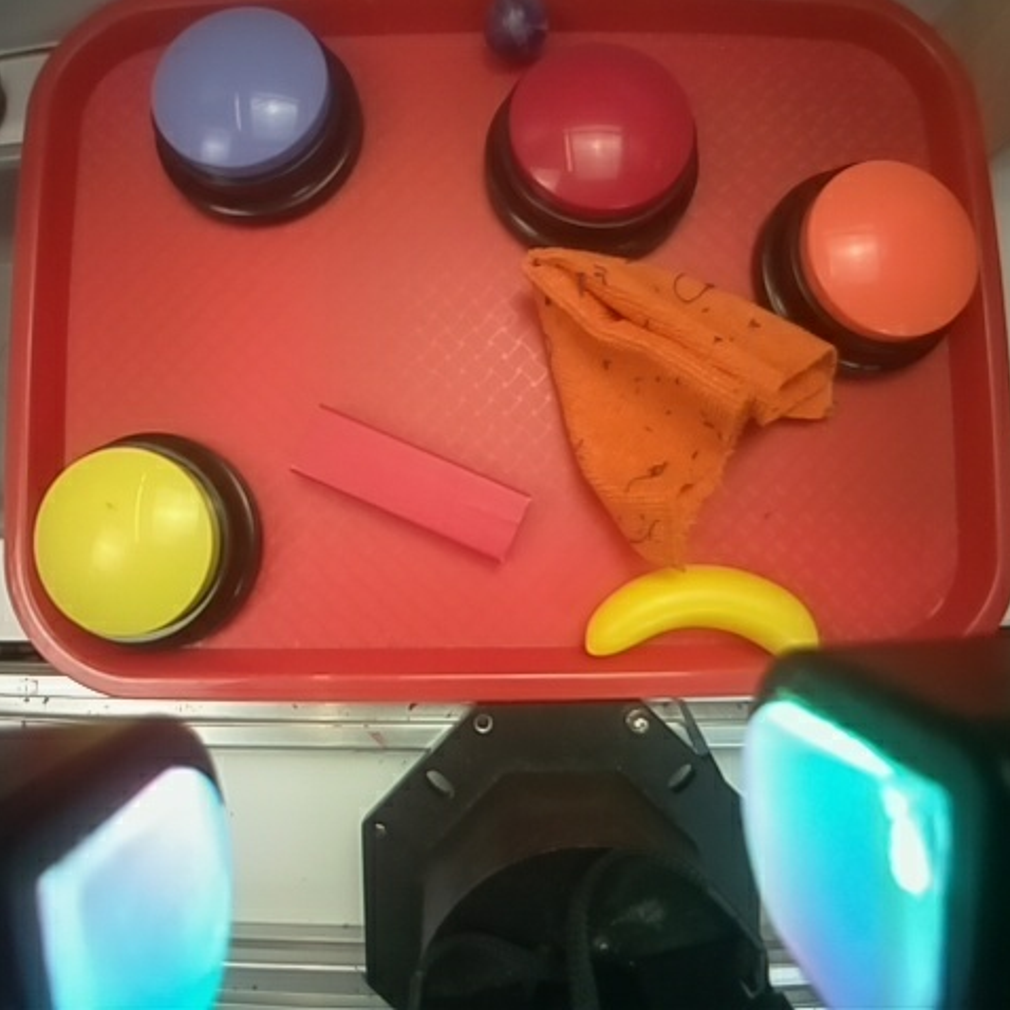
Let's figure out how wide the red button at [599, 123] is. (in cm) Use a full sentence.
The red button at [599, 123] is approximately 7.2 centimeters in width.
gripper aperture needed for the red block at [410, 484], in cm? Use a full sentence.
In reality, the red block at [410, 484] is 2.7 centimeters wide.
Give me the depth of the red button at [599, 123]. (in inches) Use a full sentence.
From the viewpoint of this photo, the red button at [599, 123] is 9.8 inches away.
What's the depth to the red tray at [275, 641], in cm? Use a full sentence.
In this image, the depth of the red tray at [275, 641] is roughly 28.1 centimeters.
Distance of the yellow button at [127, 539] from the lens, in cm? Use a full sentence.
The yellow button at [127, 539] sits 24.7 centimeters from the camera.
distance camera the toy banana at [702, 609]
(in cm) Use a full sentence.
The z-distance from the camera to the toy banana at [702, 609] is 26.4 centimeters.
